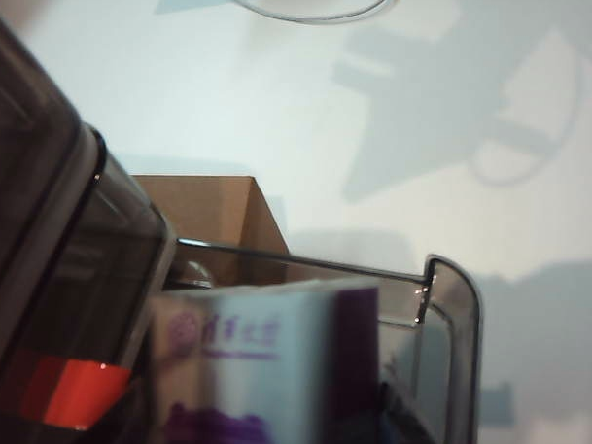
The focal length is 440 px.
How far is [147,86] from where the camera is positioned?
0.412 m

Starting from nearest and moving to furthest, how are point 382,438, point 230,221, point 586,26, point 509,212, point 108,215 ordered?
point 382,438
point 108,215
point 230,221
point 509,212
point 586,26

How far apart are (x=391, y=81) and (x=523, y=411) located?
10.15 inches

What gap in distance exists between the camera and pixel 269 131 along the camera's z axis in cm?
36.1

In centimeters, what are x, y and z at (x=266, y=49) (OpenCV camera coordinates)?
(-2.7, -16.0, 41.0)

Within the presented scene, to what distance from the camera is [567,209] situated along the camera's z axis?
0.283 m

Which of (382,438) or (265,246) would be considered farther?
(265,246)

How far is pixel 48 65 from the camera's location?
0.451 m

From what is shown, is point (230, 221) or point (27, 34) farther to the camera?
point (27, 34)

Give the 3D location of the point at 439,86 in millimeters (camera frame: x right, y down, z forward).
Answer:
(115, -108, 353)

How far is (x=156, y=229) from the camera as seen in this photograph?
148mm

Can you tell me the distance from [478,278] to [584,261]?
63 millimetres

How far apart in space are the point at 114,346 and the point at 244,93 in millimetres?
295

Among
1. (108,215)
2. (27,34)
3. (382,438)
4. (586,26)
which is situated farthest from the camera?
(27,34)

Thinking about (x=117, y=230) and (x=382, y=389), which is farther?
(x=117, y=230)

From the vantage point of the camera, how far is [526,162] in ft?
1.001

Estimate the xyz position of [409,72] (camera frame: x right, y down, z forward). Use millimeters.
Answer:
(94, -124, 365)

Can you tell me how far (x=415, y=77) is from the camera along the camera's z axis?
0.362 m

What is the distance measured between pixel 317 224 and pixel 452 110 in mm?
140

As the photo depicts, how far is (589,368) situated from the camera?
9.29 inches

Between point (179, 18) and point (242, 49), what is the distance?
90mm

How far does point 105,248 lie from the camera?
0.128m

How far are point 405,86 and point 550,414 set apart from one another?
25.2 cm
